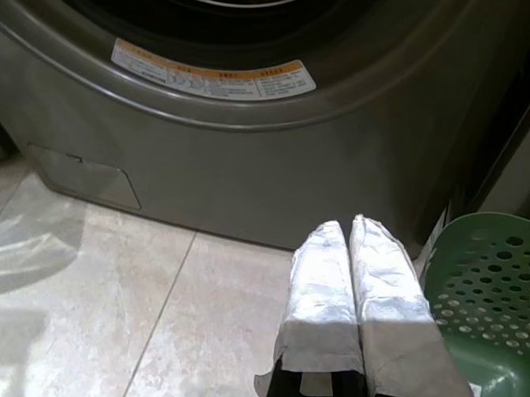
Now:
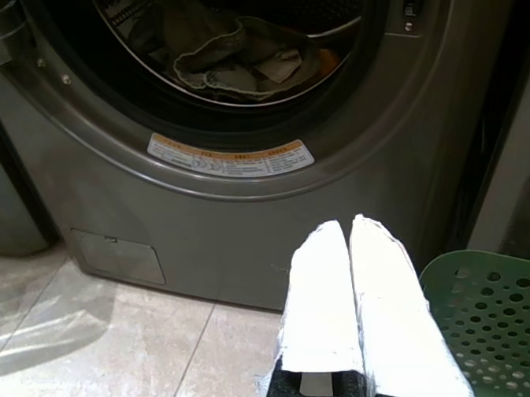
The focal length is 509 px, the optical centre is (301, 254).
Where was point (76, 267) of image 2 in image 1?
[40, 181]
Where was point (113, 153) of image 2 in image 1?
[68, 61]
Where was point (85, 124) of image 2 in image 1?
[30, 22]
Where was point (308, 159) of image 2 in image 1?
[308, 84]
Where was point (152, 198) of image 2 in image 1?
[119, 118]
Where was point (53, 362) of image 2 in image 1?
[18, 292]
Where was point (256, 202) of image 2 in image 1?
[243, 132]
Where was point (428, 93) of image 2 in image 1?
[472, 17]
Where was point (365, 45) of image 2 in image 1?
out of view
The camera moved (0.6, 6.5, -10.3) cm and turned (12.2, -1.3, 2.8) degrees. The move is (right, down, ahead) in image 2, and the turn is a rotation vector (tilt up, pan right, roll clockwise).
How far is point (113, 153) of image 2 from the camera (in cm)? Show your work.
Same point in image 1: (68, 61)
Lens distortion: small
Without the rotation = (68, 61) rotated by (-12.2, 1.3, -2.8) degrees = (88, 189)
Parallax in y = 189 − 153 = 36 px
Pixels from centre = 189 − 254 = -65 px
Depth = (focal length × move down − pixels from centre × move ahead) ÷ parallax = (509 × 6.5 − (-65) × (-10.3)) ÷ 36 = (3308.5 − 669.5) ÷ 36 = 2639 ÷ 36 = 73.3 cm
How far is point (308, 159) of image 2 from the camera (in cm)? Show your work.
Same point in image 1: (308, 84)
Lens distortion: small
Without the rotation = (308, 84) rotated by (-12.2, 1.3, -2.8) degrees = (314, 198)
Parallax in y = 198 − 159 = 39 px
Pixels from centre = 198 − 254 = -56 px
Depth = (focal length × move down − pixels from centre × move ahead) ÷ parallax = (509 × 6.5 − (-56) × (-10.3)) ÷ 39 = (3308.5 − 576.8) ÷ 39 = 2731.7 ÷ 39 = 70.0 cm
